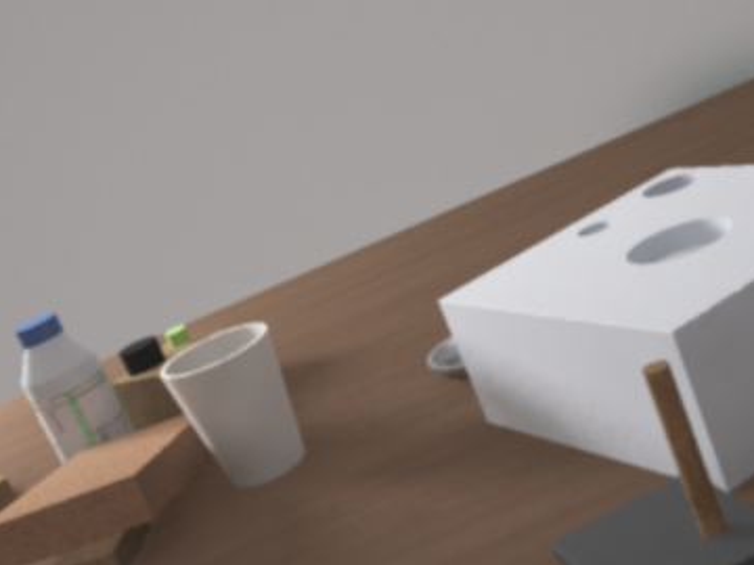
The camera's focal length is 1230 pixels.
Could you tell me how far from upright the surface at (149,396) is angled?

approximately 0°

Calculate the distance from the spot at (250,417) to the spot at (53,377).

approximately 18.7 cm

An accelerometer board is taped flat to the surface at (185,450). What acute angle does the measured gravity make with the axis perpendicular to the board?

approximately 90°

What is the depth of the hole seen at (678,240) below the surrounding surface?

approximately 1.4 cm

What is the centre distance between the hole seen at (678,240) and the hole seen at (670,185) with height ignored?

approximately 10.5 cm

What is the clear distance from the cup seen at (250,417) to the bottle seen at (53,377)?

approximately 11.6 cm

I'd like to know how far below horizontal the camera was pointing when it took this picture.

approximately 14°

